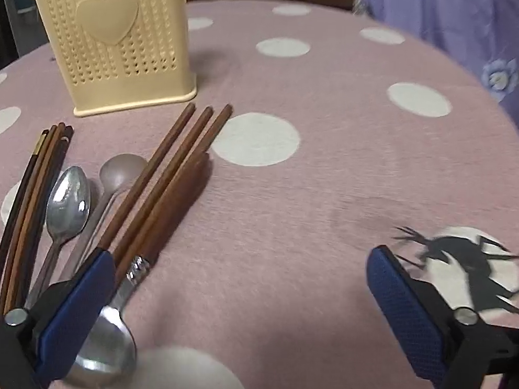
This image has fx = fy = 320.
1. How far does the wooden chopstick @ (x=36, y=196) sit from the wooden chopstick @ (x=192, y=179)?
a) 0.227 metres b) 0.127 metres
b)
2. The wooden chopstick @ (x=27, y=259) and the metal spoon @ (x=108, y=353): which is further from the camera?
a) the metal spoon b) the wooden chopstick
b)
